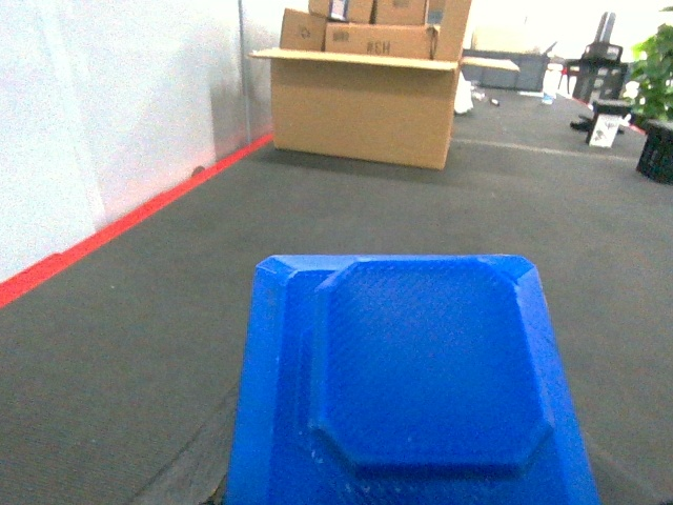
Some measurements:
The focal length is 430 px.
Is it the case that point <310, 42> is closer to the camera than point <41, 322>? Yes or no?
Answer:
No
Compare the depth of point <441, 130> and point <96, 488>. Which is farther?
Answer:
Point <441, 130>
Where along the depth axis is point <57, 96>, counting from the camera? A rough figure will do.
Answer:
Approximately 0.60 m
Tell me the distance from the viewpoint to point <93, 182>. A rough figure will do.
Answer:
Approximately 0.69 m
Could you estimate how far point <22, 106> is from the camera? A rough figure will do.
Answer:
Approximately 0.56 m
